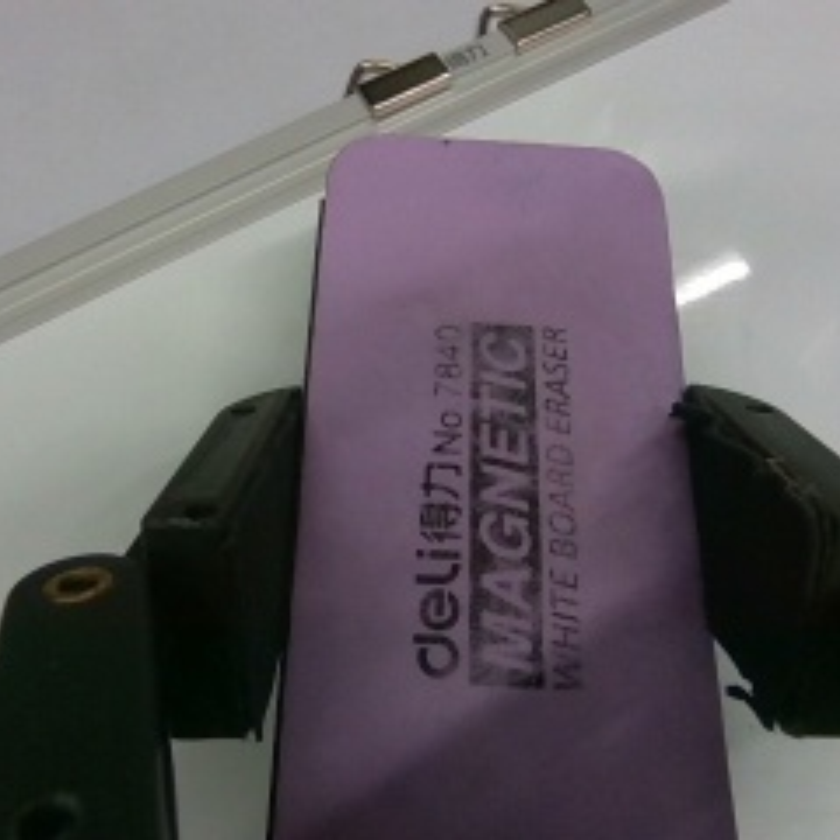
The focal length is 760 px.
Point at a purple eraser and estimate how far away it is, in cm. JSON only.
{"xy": [498, 701], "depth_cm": 7.6}
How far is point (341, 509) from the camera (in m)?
0.08
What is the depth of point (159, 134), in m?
0.17
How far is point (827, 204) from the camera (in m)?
0.14
